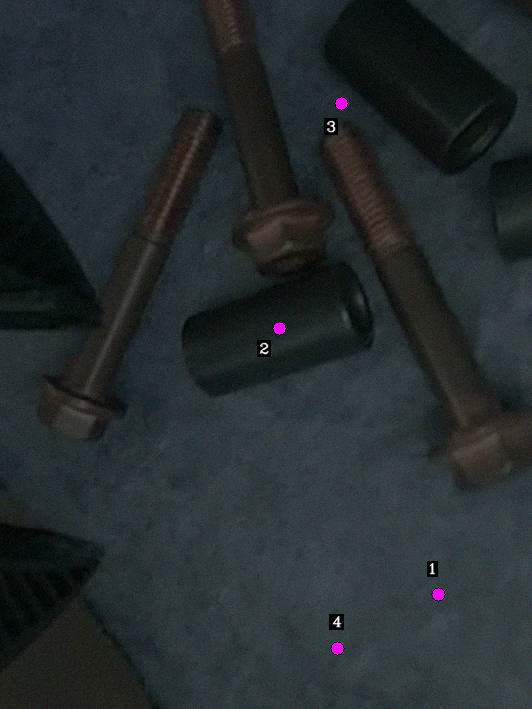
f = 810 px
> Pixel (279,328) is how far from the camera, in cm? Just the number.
15.5
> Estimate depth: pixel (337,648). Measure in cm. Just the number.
16.1
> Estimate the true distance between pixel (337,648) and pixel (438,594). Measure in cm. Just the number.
2.3
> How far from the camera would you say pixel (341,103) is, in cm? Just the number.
16.9
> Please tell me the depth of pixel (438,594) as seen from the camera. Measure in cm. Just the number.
15.4
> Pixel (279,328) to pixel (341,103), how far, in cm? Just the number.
4.9
